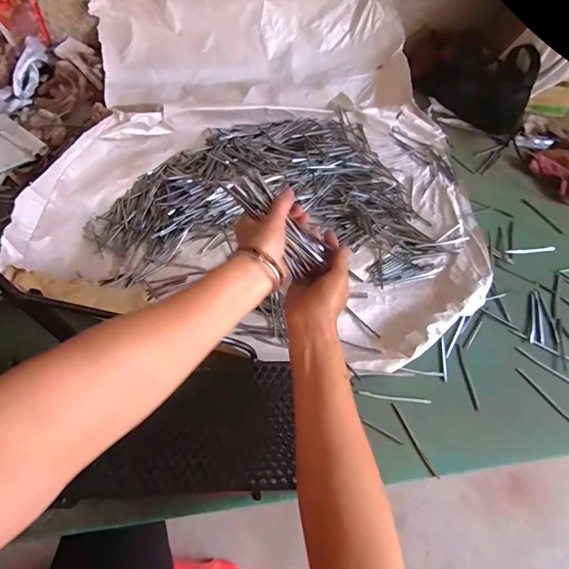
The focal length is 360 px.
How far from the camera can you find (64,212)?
64.7cm

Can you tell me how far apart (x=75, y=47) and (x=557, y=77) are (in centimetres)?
114.8

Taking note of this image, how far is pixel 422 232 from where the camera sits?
688 mm

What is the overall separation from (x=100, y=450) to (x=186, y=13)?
3.322 ft

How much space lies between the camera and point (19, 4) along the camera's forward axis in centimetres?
85.0

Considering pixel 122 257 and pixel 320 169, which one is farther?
pixel 320 169

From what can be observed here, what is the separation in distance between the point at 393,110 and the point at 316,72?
24.8 cm

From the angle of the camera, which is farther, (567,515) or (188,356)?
(567,515)

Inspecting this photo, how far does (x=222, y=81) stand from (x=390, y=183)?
560 millimetres

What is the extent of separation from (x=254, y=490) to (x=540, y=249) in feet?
2.216

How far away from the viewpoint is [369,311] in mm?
584

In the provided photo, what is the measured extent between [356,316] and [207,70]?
0.797m

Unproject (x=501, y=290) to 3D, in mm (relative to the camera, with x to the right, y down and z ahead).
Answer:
(383, 10, 634)

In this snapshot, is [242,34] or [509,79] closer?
[509,79]

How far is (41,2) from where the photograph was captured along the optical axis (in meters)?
0.854

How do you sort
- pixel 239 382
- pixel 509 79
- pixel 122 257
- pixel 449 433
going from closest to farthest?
pixel 239 382 → pixel 449 433 → pixel 122 257 → pixel 509 79

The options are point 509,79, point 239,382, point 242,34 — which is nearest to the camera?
point 239,382

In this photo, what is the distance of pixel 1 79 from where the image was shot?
33.74 inches

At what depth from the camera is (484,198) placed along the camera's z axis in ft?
2.531

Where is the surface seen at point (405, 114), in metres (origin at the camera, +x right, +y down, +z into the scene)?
(0.288, -0.405, 0.855)

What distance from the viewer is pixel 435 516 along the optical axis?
97.3cm

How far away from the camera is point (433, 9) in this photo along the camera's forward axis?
3.216 ft

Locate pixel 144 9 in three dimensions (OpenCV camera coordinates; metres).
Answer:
(-0.344, -0.677, 0.882)
